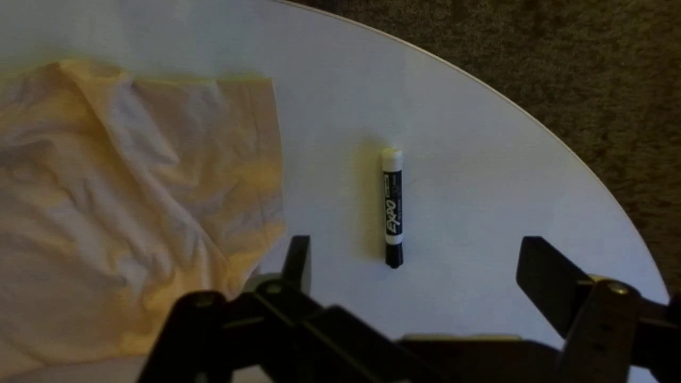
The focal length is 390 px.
the spot at (x=321, y=92) distance from viewpoint (millimetres)	344
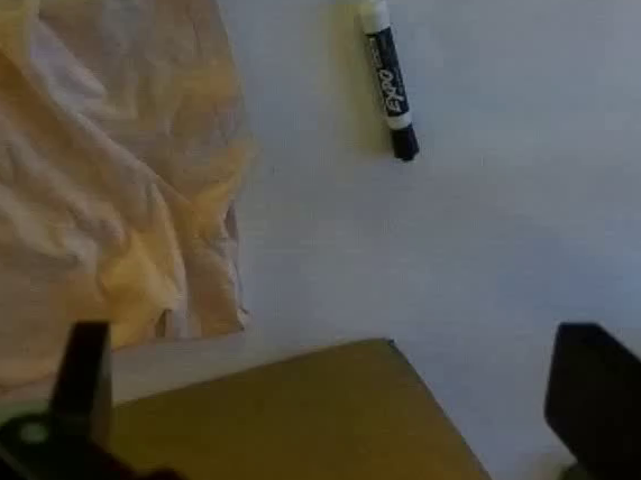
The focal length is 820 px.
the spot at (x=116, y=195) distance from viewpoint (millimetres)	585
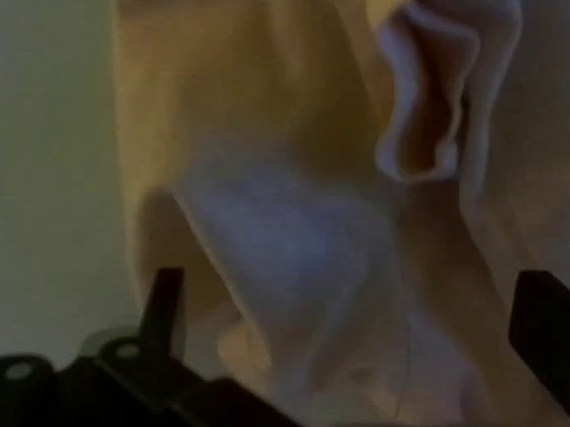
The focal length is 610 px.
the spot at (x=105, y=178) distance from viewpoint (millimetres)	189
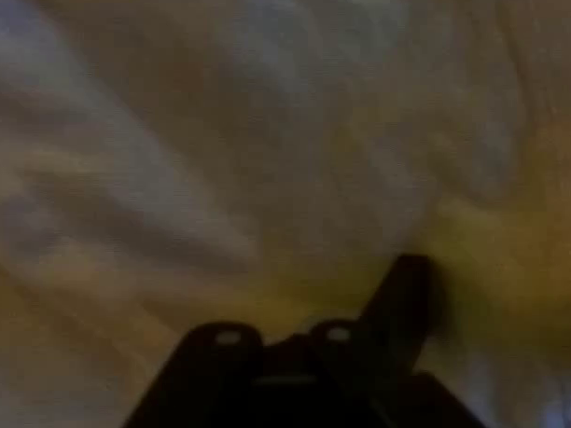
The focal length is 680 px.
the spot at (x=475, y=94) distance from viewpoint (millimetres)	146
